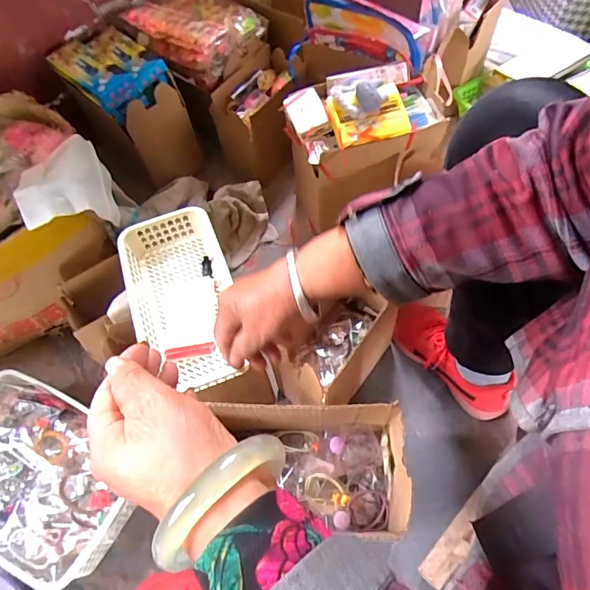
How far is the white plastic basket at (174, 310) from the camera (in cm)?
60.4
